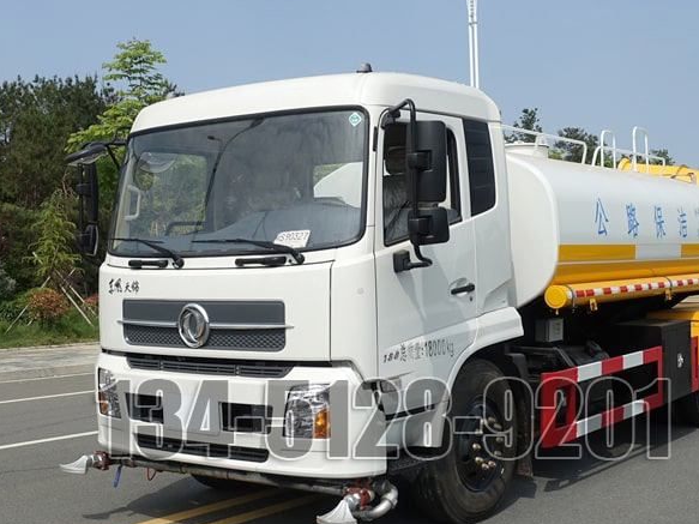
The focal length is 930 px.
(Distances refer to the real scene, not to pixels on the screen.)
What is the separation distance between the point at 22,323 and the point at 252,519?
1711cm

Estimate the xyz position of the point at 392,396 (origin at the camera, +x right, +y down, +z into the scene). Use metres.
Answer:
(0.23, 0.71, 4.92)

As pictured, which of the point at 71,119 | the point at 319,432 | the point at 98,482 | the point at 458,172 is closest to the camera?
the point at 319,432

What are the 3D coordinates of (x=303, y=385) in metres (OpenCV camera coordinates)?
(-0.23, 0.63, 4.75)

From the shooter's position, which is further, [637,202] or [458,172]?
[637,202]

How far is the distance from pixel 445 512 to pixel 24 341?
53.6 feet

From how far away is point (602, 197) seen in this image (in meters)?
7.30

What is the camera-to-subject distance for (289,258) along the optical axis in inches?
193

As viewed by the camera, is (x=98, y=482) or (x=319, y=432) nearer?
(x=319, y=432)

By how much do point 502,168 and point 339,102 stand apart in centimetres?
147

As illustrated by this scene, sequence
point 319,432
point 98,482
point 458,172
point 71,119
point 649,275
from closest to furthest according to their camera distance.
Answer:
point 319,432
point 458,172
point 98,482
point 649,275
point 71,119

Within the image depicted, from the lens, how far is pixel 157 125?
5847 mm

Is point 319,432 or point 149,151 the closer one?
point 319,432

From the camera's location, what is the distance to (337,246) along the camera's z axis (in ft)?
16.0

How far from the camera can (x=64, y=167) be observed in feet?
94.2

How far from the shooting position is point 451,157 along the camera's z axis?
5582mm

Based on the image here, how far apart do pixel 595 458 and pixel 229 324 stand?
391 cm

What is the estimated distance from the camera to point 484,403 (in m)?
5.69

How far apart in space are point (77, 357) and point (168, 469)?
43.2 ft

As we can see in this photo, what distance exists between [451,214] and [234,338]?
1493 millimetres

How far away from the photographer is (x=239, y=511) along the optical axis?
19.4ft

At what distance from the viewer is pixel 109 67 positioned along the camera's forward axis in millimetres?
18789

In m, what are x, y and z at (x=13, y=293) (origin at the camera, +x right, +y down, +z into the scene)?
(-8.71, 0.81, 24.41)
